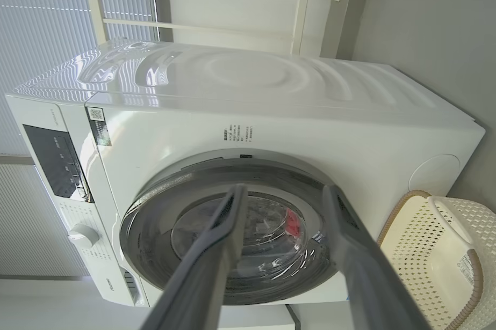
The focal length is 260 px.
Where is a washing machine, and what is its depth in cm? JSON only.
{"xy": [159, 122], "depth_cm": 40.4}
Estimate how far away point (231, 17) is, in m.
1.185
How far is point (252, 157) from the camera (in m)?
0.427
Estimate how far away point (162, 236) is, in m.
0.521
